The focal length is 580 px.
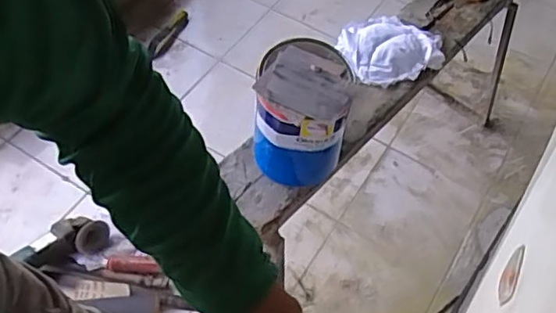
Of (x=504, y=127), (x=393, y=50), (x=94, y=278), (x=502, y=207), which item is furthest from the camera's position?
(x=504, y=127)

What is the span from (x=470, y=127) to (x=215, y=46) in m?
0.952

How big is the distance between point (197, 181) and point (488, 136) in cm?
160.0

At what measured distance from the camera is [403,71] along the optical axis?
1.291 metres

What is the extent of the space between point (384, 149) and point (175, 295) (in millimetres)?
765

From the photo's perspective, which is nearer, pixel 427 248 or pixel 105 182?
pixel 105 182

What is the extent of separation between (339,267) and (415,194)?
350 mm

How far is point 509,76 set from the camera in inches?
80.50

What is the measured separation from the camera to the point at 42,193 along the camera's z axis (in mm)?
1692

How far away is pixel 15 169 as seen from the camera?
5.686 ft

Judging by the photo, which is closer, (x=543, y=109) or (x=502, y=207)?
(x=502, y=207)

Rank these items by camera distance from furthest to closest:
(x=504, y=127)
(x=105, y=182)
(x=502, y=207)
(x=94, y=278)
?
(x=504, y=127) > (x=502, y=207) > (x=94, y=278) > (x=105, y=182)

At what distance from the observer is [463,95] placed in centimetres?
196.8

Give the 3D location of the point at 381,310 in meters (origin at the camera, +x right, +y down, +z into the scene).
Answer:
(0.260, 0.386, 1.471)

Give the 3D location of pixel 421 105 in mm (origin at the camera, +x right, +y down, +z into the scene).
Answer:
(470, -168, 1917)

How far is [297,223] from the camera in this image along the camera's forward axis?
5.367ft

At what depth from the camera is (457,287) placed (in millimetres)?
1511

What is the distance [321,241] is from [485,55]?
87.0cm

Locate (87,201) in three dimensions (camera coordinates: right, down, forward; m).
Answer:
(-0.509, 0.120, 1.566)

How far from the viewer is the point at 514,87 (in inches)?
79.97

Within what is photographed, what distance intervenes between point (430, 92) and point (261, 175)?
1.029 m

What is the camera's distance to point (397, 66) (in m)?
1.294
